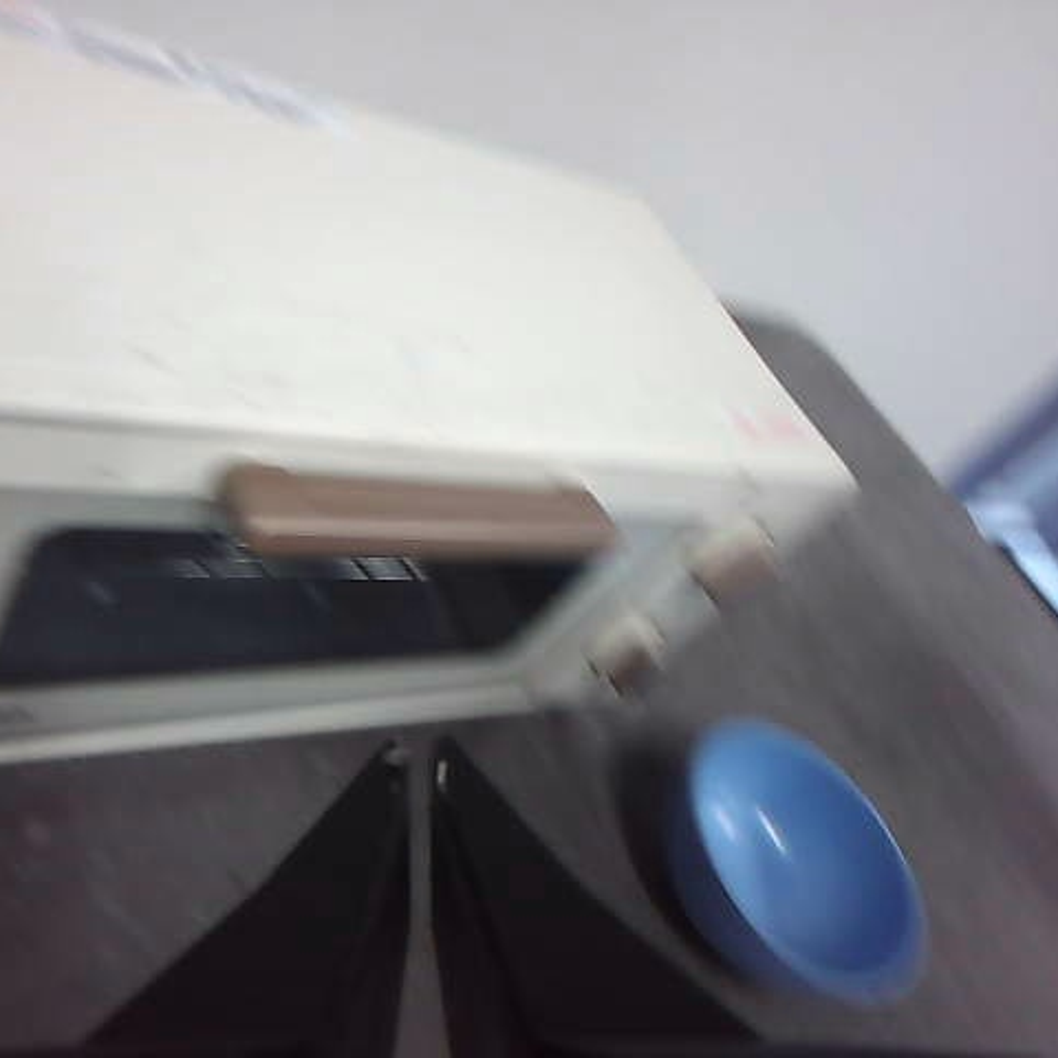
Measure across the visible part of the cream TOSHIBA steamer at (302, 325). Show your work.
Actual size ~ 26.8 cm
Edges: (280, 87), (339, 726)
Size in the image = sqrt((339 - 280)**2 + (726 - 87)**2) = 642 px
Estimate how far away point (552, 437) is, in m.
0.327
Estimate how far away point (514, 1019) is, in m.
0.068
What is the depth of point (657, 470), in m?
0.355
